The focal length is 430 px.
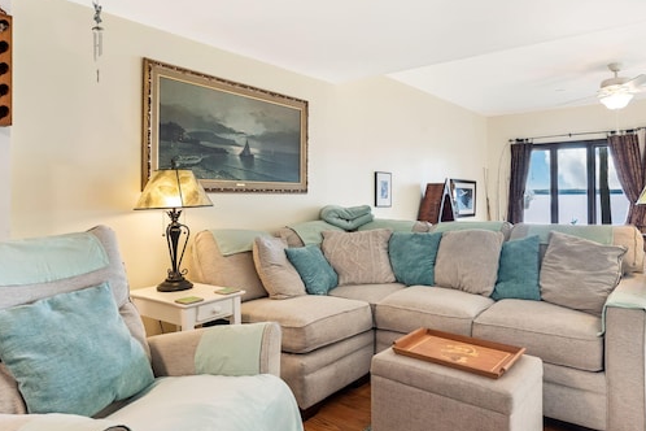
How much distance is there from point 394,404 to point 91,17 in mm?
2564

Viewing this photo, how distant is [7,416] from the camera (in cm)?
120

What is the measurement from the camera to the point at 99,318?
5.32ft

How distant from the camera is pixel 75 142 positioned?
2.46m

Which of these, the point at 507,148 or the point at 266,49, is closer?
the point at 266,49

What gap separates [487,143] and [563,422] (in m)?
5.37

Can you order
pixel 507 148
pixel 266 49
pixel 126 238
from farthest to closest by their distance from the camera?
pixel 507 148
pixel 266 49
pixel 126 238

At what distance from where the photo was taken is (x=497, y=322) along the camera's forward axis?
234cm

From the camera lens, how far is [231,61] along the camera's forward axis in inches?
126

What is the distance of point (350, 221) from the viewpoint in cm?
383

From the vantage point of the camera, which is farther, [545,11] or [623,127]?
[623,127]

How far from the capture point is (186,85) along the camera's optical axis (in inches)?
114

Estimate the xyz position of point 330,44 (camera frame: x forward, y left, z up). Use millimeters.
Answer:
(3035, -56, 1215)

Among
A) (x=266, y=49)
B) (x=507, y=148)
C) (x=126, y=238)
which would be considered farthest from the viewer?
(x=507, y=148)

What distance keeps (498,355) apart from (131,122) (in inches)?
94.0

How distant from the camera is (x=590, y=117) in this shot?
19.2 feet

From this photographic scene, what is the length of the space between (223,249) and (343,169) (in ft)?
5.50

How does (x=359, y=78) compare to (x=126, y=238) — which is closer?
(x=126, y=238)

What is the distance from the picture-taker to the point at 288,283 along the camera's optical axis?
2.83 metres

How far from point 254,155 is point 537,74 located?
3182mm

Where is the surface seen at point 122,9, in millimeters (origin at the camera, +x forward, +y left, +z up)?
(2526, 1136, 1177)

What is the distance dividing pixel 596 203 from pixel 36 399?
656 centimetres

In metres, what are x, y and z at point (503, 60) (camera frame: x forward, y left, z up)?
(3.96, -1.73, 1.48)
